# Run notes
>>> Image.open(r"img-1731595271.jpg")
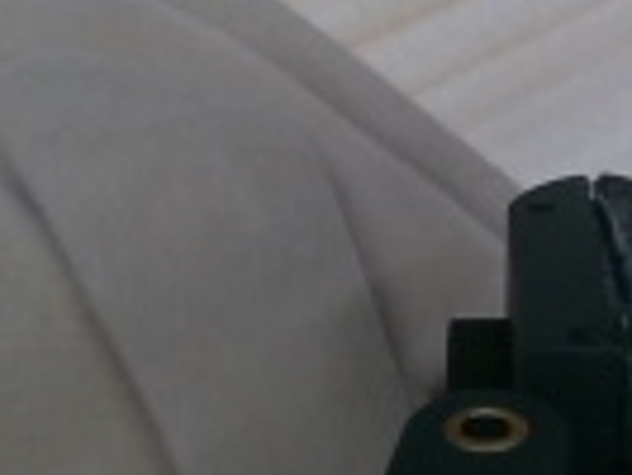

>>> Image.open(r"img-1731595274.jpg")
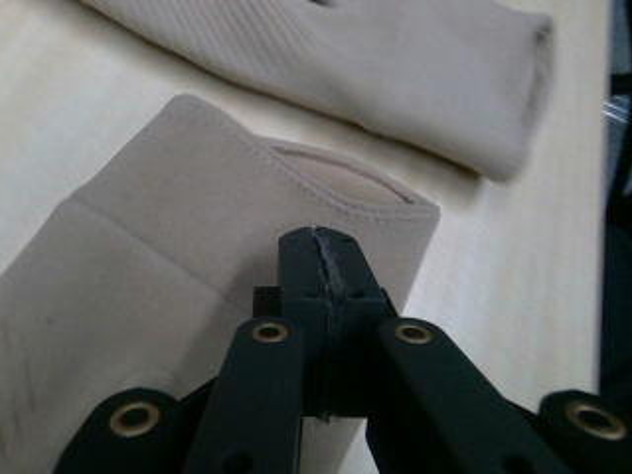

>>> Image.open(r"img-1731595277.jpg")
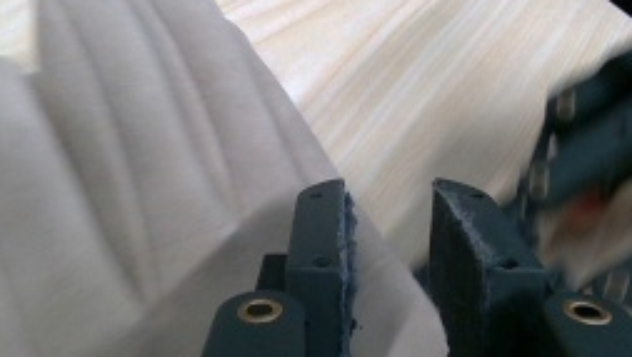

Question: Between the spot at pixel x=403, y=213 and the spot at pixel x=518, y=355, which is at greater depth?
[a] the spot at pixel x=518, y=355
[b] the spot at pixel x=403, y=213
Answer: b

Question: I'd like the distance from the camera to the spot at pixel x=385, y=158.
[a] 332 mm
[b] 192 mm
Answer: b

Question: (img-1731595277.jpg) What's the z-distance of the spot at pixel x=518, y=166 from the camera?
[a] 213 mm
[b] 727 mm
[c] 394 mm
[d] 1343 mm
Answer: a

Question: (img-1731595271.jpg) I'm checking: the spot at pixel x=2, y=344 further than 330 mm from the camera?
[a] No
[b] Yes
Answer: a

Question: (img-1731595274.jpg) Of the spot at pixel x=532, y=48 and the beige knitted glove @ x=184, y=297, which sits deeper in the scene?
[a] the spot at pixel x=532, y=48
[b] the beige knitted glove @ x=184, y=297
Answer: a

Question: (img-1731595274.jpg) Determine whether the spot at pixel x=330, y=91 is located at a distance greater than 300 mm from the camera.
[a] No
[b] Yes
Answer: a

